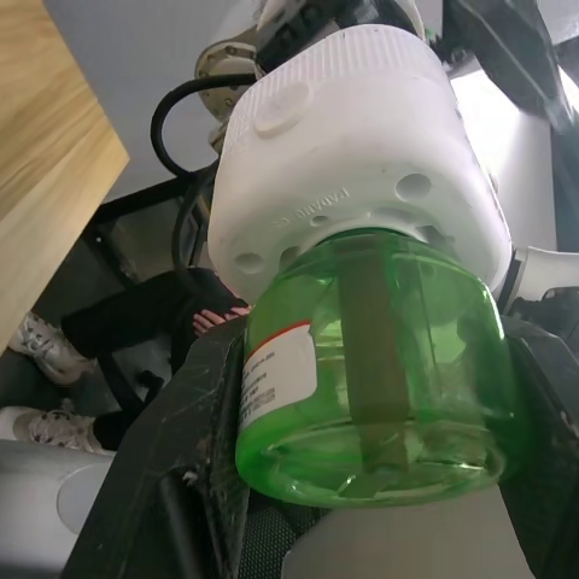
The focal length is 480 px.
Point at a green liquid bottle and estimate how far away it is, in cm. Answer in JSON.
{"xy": [380, 401], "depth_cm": 5.7}
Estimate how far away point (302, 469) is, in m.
0.07
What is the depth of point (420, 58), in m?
0.09
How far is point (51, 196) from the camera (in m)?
0.47
